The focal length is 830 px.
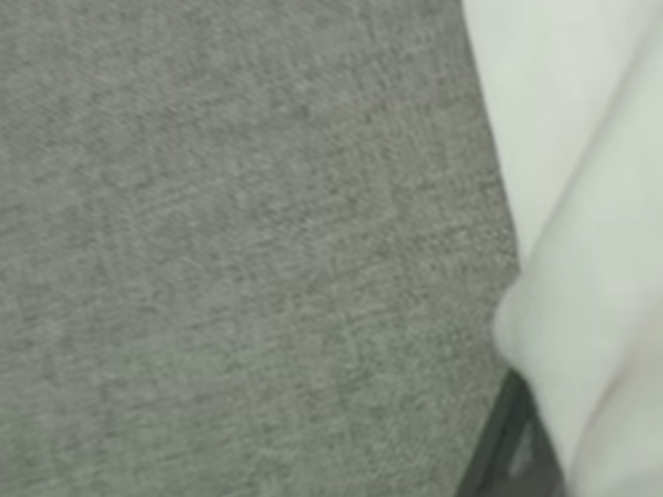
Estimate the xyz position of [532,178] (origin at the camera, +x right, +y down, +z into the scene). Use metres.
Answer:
(0.025, -0.009, 0.102)

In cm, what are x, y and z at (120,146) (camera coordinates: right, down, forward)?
(-2.8, -1.4, 12.6)

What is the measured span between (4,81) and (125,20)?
0.069 ft

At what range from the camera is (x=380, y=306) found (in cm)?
10.8

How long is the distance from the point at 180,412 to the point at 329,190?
0.036 metres

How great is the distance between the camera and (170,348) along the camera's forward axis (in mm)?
118

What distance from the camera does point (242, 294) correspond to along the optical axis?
0.378ft

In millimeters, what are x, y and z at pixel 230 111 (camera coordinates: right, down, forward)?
(-13, -18, 120)

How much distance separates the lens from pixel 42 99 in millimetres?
132

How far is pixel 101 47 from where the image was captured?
5.10 inches

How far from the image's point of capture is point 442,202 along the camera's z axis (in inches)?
4.17

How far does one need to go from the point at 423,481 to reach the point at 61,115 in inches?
2.91

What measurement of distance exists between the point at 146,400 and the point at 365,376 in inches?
1.23

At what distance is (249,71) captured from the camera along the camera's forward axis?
0.120m

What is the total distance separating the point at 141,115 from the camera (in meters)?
0.125

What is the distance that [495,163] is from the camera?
10.4 cm
